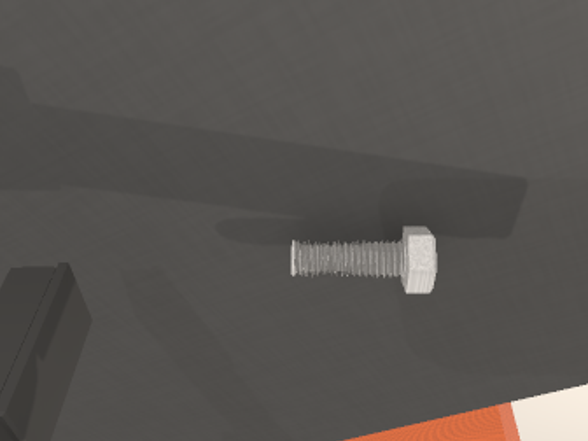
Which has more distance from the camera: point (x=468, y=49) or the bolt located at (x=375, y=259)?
The more distant is the bolt located at (x=375, y=259).
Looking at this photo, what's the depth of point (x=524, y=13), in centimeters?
It's roughly 9.0 centimeters from the lens.
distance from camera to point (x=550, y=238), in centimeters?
It's 12.4 centimeters away.
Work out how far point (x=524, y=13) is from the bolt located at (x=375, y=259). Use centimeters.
My estimate is 5.4 centimeters.
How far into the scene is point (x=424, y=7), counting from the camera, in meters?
It's about 0.091 meters away.
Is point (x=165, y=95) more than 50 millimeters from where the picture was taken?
Yes
